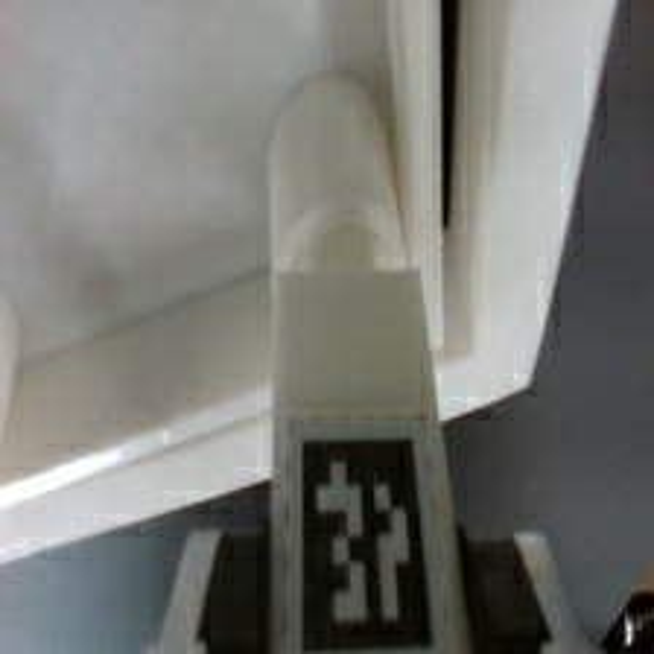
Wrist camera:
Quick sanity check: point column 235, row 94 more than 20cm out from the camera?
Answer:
No
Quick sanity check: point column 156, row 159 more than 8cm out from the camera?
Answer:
Yes
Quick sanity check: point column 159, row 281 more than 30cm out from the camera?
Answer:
No
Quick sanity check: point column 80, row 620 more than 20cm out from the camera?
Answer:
Yes
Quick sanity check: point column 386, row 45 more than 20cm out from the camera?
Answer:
No
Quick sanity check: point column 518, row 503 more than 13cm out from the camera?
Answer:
Yes
